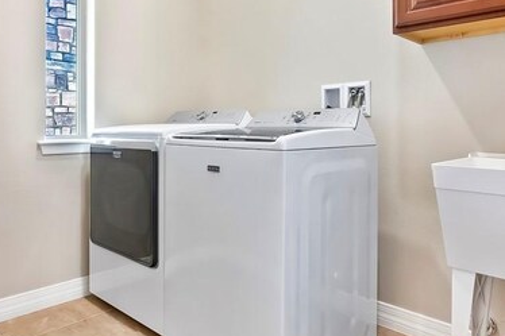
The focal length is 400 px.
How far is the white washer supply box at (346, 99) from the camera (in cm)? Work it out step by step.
Edges: (320, 98), (370, 98)
Physical size: about 24.5 cm
Size in pixels = 370 - 320 = 50 px
Distance from the camera = focal length * physical size / size in pixels = 400 * 24.5 / 50 = 196.0 cm
